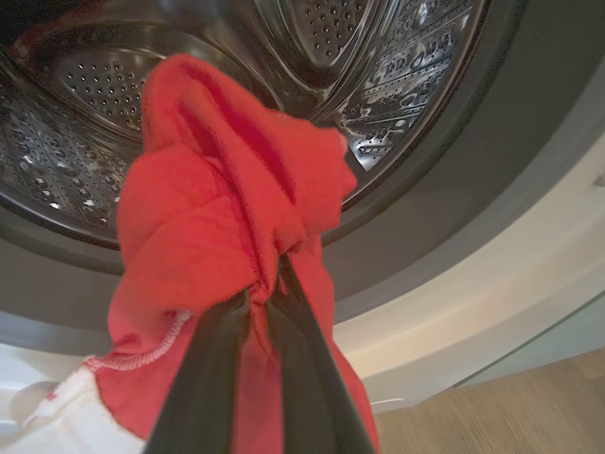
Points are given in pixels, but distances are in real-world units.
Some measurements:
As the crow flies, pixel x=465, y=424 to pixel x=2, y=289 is 0.663 meters.
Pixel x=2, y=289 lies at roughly 0.145 meters from the camera.
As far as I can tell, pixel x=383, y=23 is 0.399 meters from the camera.
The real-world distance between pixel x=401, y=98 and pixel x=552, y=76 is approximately 0.267 meters.
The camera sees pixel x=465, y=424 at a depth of 0.549 meters.
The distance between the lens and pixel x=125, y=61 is 0.376 meters.
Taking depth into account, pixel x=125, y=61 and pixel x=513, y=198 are 0.449 meters apart.
